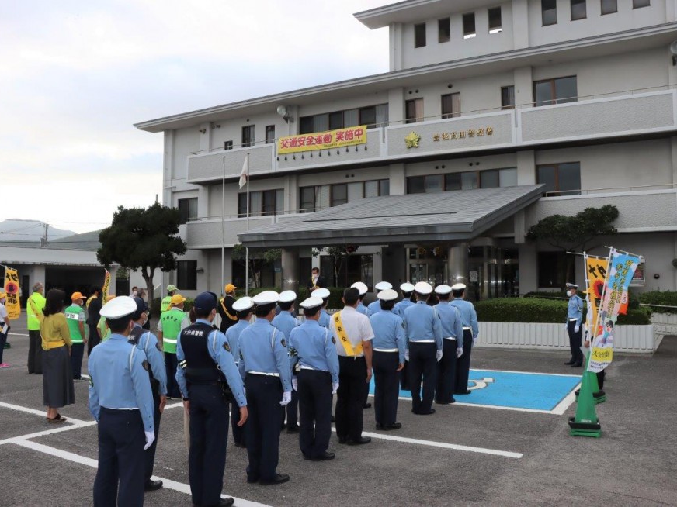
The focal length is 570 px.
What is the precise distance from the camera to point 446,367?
9.86 m

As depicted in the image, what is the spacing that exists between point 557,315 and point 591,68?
11965mm

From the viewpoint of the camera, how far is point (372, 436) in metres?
7.72

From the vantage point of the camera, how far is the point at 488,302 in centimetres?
1764

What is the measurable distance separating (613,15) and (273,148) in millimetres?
15968

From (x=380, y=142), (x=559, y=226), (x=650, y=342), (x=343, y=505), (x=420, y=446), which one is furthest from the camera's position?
(x=380, y=142)

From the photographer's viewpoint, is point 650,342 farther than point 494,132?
No

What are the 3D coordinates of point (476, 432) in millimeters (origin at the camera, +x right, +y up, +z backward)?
(1879, -2452, -7847)

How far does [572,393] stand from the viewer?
34.4ft

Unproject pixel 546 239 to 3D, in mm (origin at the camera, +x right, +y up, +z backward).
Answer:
(8022, 525, -22208)

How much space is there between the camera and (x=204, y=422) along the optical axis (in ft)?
17.4

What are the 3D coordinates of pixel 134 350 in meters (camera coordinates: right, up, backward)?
(-1.64, -0.78, -4.56)

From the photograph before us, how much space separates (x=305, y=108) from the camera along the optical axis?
2944 centimetres

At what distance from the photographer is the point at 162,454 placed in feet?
22.6

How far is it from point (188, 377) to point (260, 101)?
25484 mm

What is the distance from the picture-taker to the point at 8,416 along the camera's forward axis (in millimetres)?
8790

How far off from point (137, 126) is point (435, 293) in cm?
2774

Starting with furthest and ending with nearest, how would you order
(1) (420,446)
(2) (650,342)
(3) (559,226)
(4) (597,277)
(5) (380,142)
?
(5) (380,142)
(3) (559,226)
(2) (650,342)
(4) (597,277)
(1) (420,446)

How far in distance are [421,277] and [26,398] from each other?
57.4ft

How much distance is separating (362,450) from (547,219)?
16.5 metres

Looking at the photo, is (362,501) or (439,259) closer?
(362,501)

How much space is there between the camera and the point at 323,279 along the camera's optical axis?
11.3 m
